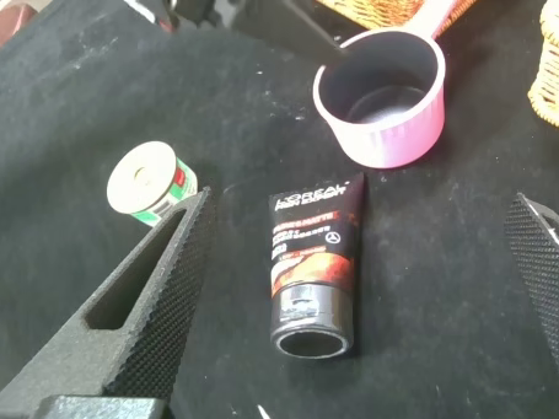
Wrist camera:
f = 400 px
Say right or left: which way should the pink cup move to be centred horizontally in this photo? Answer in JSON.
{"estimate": "left"}
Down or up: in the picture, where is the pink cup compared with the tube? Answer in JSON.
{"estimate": "up"}
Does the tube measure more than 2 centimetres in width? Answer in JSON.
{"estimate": true}
